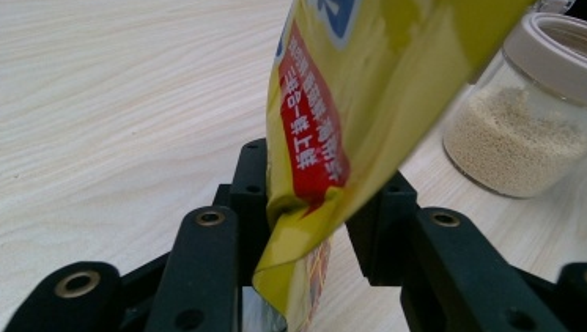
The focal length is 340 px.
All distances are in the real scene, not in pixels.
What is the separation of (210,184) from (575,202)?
0.253 meters

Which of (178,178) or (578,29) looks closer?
(178,178)

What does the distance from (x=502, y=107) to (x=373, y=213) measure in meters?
0.176

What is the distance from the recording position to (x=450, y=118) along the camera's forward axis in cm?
28.5

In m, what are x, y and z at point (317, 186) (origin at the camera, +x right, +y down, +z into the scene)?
(0.005, 0.004, 0.069)

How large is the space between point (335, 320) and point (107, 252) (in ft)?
0.365

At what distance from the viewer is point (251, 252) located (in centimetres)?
8.3

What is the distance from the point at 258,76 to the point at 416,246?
9.09 inches

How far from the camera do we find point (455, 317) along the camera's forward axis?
5.6 centimetres

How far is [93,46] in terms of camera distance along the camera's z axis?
267mm

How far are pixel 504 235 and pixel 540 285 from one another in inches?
6.73

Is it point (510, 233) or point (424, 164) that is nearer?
point (510, 233)

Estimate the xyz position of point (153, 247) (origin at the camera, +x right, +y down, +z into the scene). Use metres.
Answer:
(-0.068, 0.040, 0.163)

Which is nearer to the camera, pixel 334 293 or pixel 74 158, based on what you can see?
pixel 334 293

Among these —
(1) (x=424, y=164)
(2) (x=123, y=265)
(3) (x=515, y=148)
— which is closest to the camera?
(2) (x=123, y=265)

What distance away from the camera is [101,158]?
0.635 feet

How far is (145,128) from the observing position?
21.6 centimetres

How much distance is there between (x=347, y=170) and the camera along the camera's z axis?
64 millimetres

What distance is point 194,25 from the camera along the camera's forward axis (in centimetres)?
31.7

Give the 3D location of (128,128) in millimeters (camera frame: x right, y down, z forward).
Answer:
(-105, -24, 214)

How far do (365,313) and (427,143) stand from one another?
0.147 metres

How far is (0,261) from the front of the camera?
14.5 cm

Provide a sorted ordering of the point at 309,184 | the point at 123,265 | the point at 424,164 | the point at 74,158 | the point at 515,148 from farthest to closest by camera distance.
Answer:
the point at 424,164
the point at 515,148
the point at 74,158
the point at 123,265
the point at 309,184
